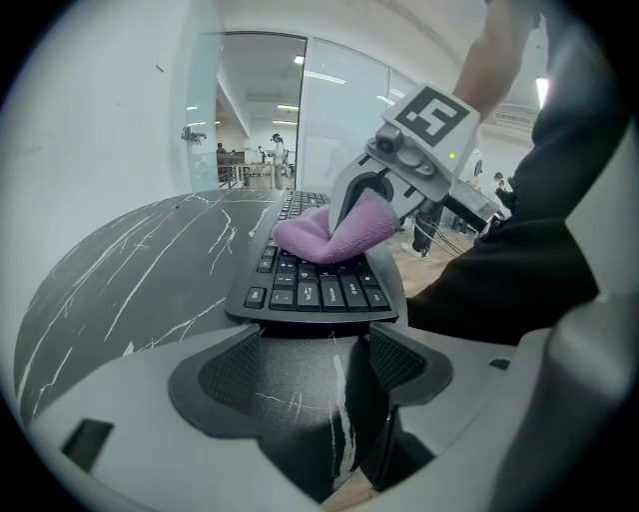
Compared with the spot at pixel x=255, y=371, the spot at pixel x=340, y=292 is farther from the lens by 1.5 inches.
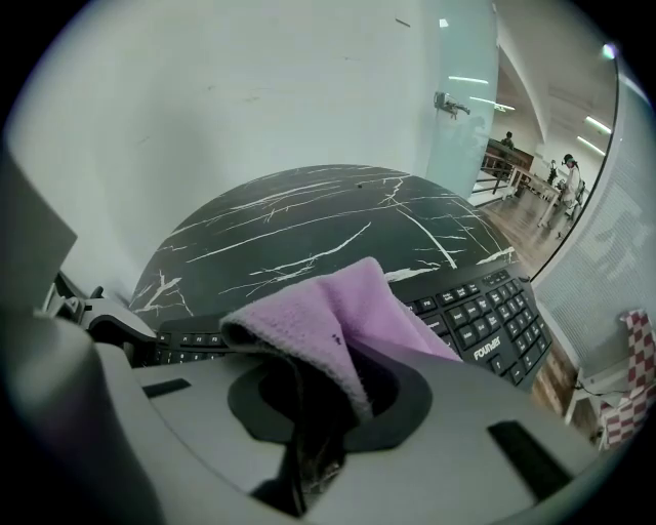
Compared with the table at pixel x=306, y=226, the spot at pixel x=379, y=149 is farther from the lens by 14.1 inches.
